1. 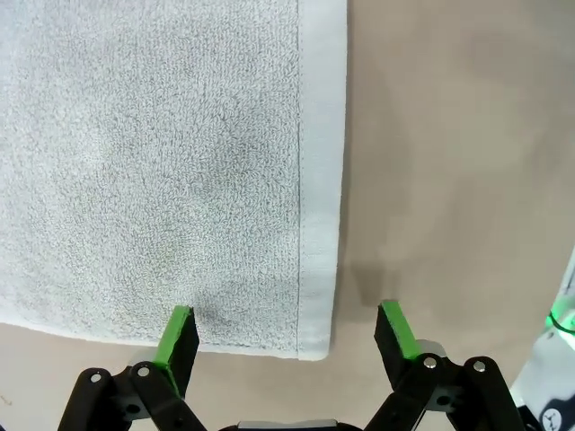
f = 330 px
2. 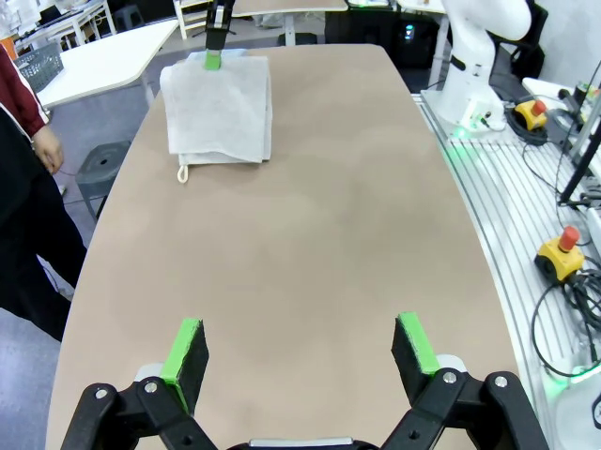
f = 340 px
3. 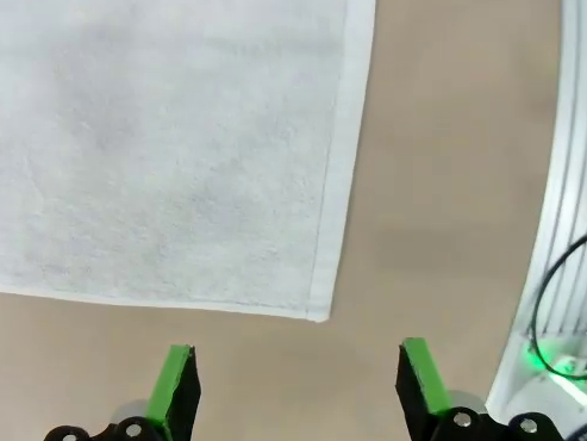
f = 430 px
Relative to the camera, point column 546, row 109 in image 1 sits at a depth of 4.4 in.
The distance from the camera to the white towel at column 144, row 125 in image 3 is 10.0 in.
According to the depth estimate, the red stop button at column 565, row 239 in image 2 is 19.7 in from the camera.
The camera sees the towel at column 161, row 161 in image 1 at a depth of 5.0 in.
